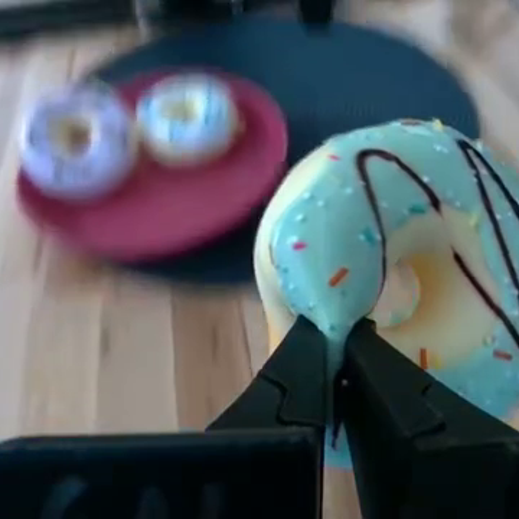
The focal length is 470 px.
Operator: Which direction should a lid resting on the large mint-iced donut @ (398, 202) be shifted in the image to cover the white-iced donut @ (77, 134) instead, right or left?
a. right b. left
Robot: b
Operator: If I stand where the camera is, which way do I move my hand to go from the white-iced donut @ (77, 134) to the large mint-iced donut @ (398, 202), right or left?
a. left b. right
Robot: b
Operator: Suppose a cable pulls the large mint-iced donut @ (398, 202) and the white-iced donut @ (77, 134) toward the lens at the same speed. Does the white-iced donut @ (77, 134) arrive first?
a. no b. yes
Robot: a
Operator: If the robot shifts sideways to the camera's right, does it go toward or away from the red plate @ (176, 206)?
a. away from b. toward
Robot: a
